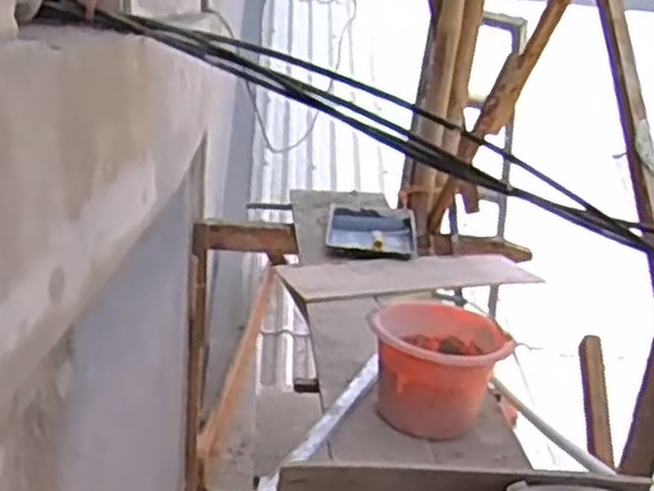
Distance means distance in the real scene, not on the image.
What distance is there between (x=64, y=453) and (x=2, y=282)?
0.587 meters

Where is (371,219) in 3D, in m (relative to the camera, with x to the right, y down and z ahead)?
(0.155, -0.089, 2.980)

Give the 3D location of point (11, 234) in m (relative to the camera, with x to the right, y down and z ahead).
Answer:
(-0.359, -0.013, 0.983)

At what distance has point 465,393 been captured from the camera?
1646 millimetres

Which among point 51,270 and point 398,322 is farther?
point 398,322

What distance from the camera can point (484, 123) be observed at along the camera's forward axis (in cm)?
256.8

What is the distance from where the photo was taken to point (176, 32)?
5.045ft

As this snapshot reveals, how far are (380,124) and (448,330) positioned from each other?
1.870 feet

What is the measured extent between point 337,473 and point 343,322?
109.5 centimetres

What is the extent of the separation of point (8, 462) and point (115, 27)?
0.778m

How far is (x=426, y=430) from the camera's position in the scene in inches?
65.61

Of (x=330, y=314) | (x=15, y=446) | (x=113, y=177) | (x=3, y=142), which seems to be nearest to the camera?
(x=3, y=142)

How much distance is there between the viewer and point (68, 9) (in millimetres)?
1551

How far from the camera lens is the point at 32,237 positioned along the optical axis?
105.9 cm

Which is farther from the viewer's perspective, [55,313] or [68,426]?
[68,426]

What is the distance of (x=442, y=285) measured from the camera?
8.720 ft

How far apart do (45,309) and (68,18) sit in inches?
26.27

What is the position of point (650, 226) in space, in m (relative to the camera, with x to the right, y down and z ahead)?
(0.630, -0.037, 1.670)

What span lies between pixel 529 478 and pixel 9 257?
2.340 ft

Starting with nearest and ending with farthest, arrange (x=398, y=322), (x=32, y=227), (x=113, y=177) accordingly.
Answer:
(x=32, y=227) → (x=113, y=177) → (x=398, y=322)

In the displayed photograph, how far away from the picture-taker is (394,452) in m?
1.630

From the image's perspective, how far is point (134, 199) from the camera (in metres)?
1.577
